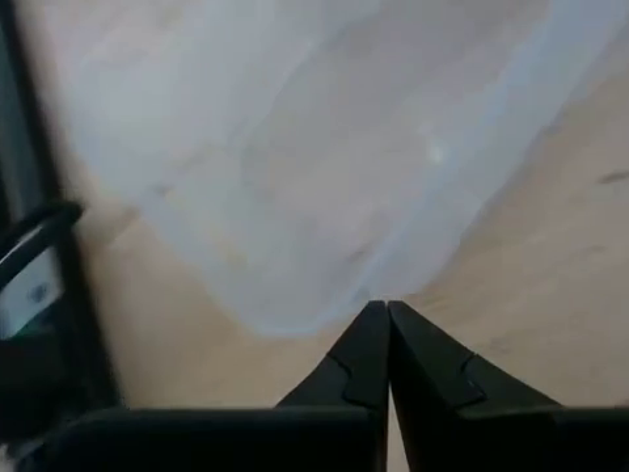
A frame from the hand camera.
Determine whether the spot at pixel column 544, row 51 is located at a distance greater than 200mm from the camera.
no
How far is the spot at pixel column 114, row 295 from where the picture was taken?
278mm
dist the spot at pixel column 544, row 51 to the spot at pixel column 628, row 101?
37mm
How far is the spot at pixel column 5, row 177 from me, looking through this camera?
345mm
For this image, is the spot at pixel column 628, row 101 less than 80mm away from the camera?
no
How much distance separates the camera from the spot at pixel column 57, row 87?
349mm
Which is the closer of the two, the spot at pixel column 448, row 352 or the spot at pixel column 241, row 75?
the spot at pixel column 448, row 352
